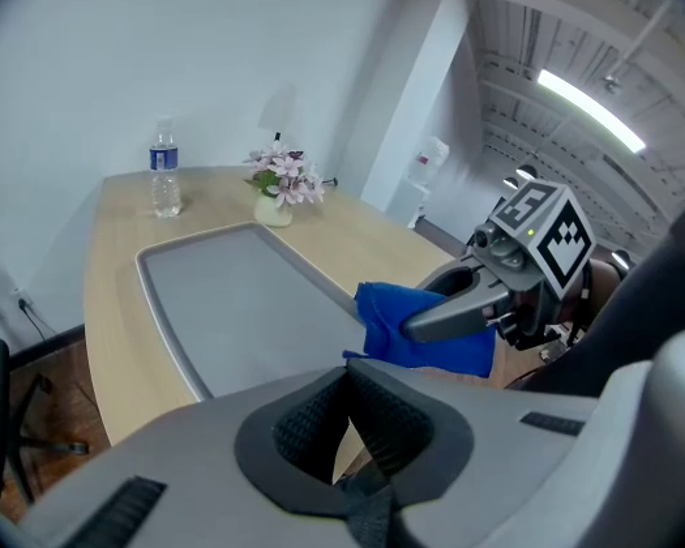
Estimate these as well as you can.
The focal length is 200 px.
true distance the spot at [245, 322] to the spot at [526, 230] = 32.5 centimeters
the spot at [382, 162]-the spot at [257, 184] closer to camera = the spot at [257, 184]
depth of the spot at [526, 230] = 11.7 centimeters
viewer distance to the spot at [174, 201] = 36.4 centimeters
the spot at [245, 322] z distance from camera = 25.4 centimeters
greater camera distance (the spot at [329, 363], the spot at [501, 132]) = the spot at [501, 132]
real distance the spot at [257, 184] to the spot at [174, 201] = 20.9 centimeters
